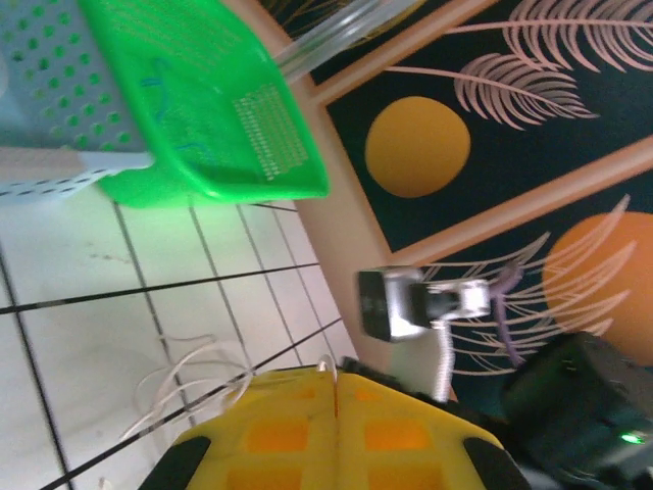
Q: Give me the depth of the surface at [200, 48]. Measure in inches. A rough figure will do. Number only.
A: 21
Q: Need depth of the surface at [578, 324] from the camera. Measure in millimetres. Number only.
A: 625
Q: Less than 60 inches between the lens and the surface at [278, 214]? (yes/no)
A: yes
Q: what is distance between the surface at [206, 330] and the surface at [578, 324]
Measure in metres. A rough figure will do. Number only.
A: 0.57
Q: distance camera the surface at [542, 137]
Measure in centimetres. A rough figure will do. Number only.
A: 64
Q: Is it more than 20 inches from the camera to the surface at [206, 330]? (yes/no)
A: no
